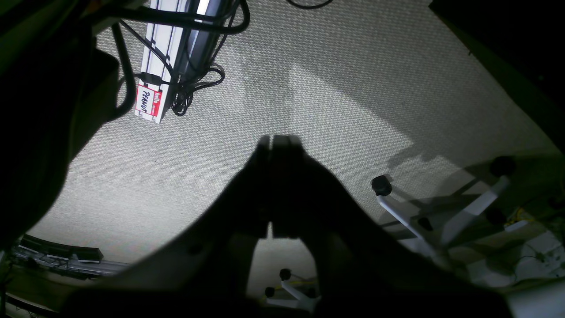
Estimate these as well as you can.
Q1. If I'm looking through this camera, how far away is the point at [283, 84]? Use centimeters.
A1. Looks like 59.2 cm.

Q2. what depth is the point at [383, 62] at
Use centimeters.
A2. Somewhere near 56.0 cm.

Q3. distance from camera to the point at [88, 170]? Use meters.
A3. Roughly 0.776 m from the viewpoint.

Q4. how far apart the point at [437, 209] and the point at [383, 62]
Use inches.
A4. Roughly 27.3 in in a straight line.

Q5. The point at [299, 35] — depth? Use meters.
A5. 0.517 m from the camera.

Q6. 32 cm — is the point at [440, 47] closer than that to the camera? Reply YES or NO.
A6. NO

